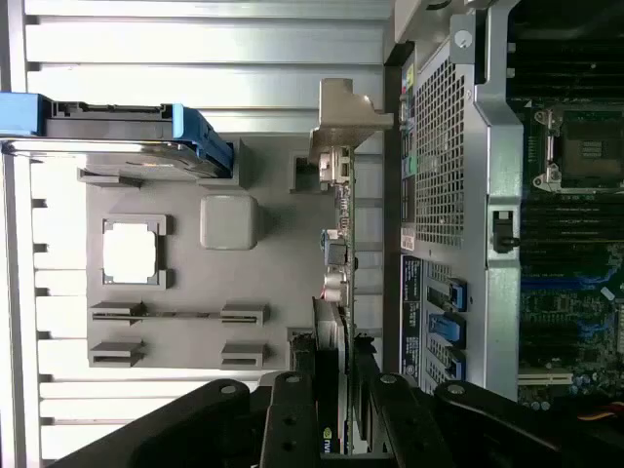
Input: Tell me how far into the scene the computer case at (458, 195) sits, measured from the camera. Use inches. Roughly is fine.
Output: 8 inches
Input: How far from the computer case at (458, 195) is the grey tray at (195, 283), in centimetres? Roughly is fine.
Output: 24 centimetres
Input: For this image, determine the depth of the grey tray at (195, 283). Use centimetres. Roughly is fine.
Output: 34 centimetres
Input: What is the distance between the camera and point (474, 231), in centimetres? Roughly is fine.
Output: 19 centimetres
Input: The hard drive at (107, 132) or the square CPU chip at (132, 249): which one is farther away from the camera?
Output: the square CPU chip
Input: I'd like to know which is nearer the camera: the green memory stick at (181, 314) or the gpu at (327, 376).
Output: the gpu
